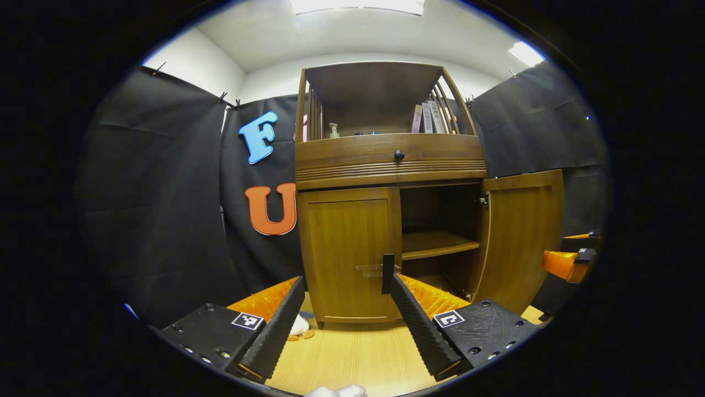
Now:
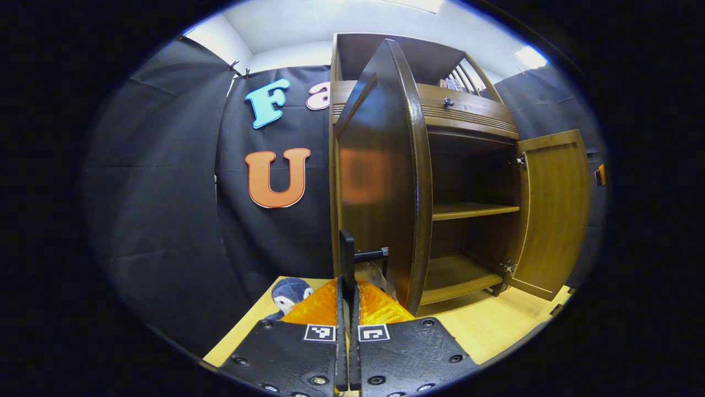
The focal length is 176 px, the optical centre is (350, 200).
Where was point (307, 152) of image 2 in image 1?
[296, 186]
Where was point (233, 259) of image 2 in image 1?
[241, 276]
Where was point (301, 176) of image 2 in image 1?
[292, 208]
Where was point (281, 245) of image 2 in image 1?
[280, 265]
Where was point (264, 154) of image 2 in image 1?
[260, 189]
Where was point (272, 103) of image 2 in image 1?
[263, 139]
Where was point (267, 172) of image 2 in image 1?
[264, 205]
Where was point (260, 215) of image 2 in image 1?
[262, 240]
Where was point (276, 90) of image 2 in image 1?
[265, 124]
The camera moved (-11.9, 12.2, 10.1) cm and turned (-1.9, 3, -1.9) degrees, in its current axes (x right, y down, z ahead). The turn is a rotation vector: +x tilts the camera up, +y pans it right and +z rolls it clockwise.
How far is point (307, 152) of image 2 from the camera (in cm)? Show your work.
Same point in image 1: (296, 186)
Lens distortion: too large to triangulate
Estimated depth ≈ 72.3 cm
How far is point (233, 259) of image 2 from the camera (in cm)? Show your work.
Same point in image 1: (241, 276)
Lens distortion: too large to triangulate
Estimated depth ≈ 66.6 cm
